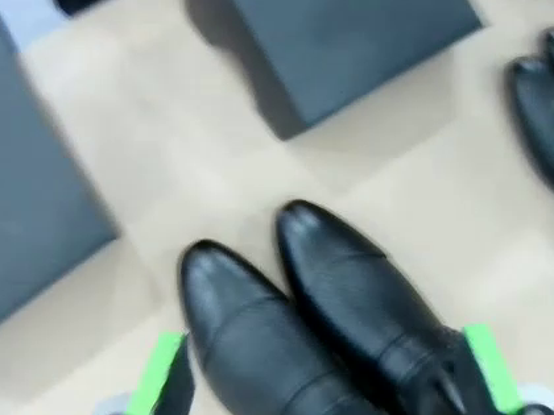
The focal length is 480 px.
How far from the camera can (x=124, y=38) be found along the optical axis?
0.417 m

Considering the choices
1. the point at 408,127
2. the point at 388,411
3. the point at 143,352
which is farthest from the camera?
the point at 408,127

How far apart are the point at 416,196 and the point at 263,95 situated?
0.532 ft

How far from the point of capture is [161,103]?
407mm

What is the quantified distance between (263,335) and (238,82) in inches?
8.84

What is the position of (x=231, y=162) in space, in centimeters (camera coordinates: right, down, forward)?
(-3.9, -3.8, 40.1)

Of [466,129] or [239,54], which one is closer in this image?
[239,54]

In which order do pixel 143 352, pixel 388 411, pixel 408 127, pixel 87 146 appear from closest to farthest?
1. pixel 388 411
2. pixel 143 352
3. pixel 87 146
4. pixel 408 127

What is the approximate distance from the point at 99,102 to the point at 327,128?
0.675 ft

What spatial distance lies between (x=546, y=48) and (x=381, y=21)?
226 millimetres

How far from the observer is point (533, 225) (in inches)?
16.78

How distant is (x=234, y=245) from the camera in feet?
1.265

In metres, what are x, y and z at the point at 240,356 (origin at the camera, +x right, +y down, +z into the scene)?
(-0.026, 0.102, 0.317)

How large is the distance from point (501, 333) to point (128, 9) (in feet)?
1.544

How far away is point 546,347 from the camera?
1.311 ft

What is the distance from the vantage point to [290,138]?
15.52 inches

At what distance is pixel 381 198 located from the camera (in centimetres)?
41.1

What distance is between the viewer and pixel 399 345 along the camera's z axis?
0.302m

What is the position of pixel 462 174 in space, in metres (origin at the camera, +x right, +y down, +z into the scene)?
(0.174, -0.031, 0.427)

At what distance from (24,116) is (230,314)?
20.1 centimetres

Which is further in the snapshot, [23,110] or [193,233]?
[193,233]

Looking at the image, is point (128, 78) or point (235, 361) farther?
point (128, 78)

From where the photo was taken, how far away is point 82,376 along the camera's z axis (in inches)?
13.51
